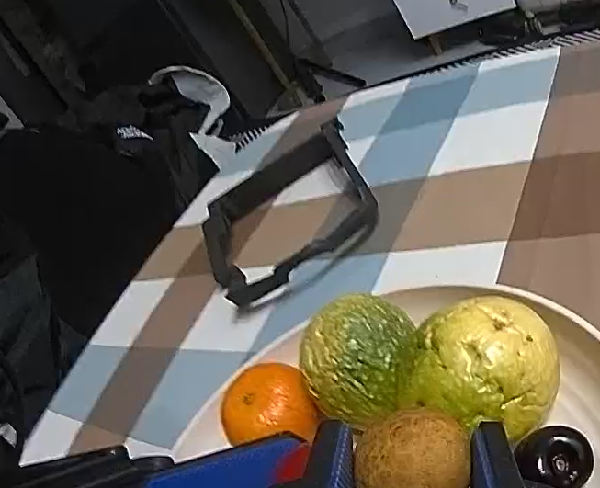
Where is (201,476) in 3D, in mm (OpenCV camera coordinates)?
(-32, 70, 161)

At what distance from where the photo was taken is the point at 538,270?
0.22m

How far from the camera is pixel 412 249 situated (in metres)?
0.28

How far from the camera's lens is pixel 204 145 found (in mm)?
864

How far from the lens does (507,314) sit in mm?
153

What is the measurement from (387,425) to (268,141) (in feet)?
1.42

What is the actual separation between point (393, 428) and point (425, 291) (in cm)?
9.9

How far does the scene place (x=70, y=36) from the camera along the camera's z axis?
2.15 m

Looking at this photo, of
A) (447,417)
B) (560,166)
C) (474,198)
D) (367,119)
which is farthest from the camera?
(367,119)

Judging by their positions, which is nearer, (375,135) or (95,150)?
(375,135)

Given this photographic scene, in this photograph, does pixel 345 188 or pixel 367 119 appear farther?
pixel 367 119

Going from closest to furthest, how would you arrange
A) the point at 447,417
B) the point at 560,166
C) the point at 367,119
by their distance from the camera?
the point at 447,417
the point at 560,166
the point at 367,119

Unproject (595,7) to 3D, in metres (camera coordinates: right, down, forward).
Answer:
(0.791, -0.694, 1.336)

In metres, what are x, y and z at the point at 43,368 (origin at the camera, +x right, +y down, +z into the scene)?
(-0.316, 0.140, 0.625)

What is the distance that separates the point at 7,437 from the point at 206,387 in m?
0.47

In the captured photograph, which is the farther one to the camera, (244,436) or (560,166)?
(560,166)

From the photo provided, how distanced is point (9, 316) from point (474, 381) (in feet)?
2.06

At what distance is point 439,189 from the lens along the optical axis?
0.31 m

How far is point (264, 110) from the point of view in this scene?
2169 millimetres

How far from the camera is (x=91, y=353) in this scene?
42.0 cm

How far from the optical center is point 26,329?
2.039ft

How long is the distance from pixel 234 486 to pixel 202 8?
2.09 meters

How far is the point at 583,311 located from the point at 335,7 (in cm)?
221.8
